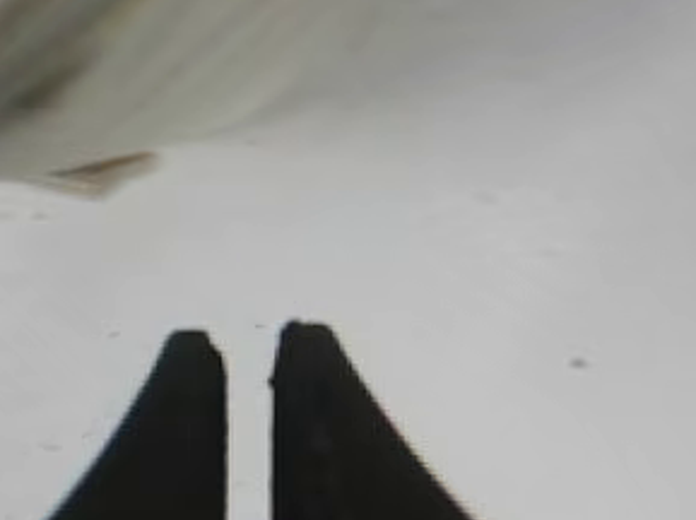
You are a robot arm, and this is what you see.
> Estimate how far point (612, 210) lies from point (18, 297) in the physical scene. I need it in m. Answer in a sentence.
distance from point (18, 297) to point (612, 210) is roughly 0.116 m
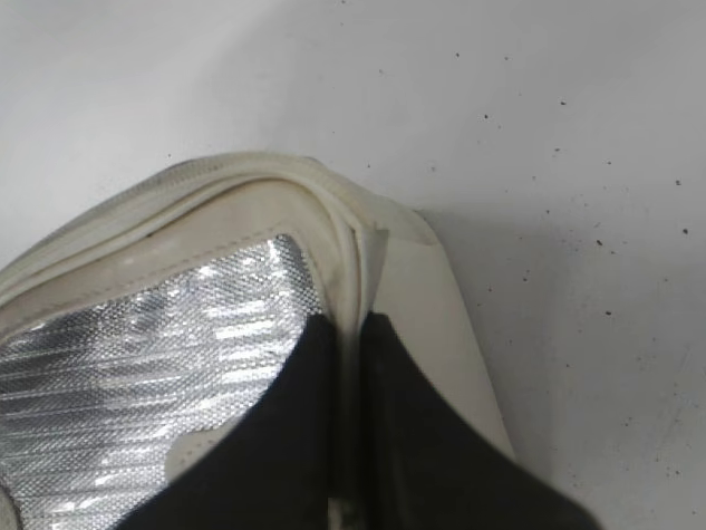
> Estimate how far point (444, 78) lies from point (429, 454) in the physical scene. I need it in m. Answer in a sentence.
distance from point (429, 454) to point (444, 78) is roughly 0.203 m
